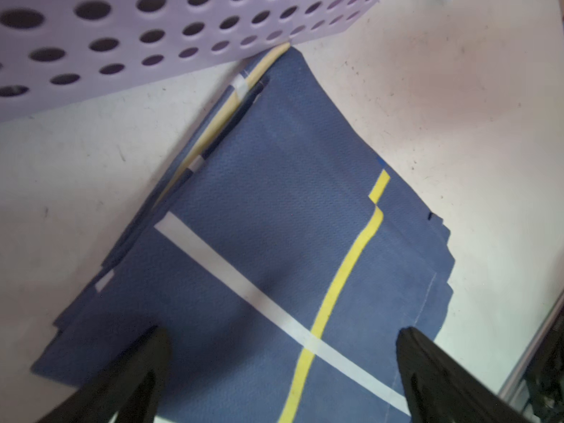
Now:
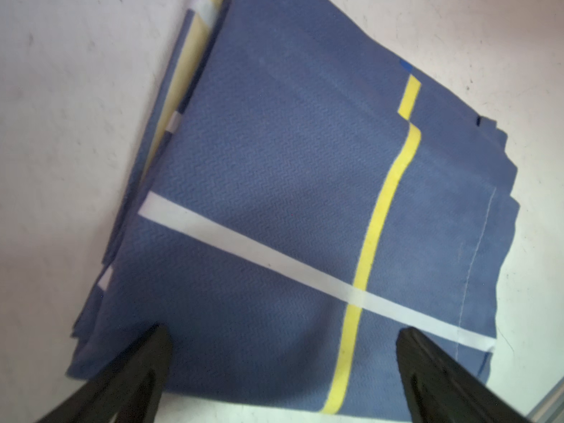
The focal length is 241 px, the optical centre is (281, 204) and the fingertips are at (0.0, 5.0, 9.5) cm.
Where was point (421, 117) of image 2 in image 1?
[386, 203]
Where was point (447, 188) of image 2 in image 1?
[399, 264]
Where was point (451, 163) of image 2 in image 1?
[404, 244]
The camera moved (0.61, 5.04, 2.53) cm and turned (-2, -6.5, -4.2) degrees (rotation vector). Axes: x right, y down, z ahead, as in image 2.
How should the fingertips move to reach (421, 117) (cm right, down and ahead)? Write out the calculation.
Match in image 1: (386, 203)
Lens distortion: small
Without the rotation = (386, 203) rotated by (2, 6.5, 4.2) degrees = (420, 203)
Parallax in y = 203 - 117 = 86 px
Pixels from centre = 203 - 204 = -1 px
Depth = (focal length * move down - pixels from centre * move ahead) / parallax = (241 * 5.04 - (-1) * 2.53) / 86 = (1214.64 - (-2.53)) / 86 = 1217.17 / 86 = 14.2 cm
Right of the camera: about 8.3 cm
Down from the camera: about -4.8 cm
From the fingertips = (right, down, depth) - fingertips = (8.3, -4.8, 14.2) - (0.0, 5.0, 9.5) = (8.3, -9.8, 4.7) cm
Would the fingertips close on that exact spot? no
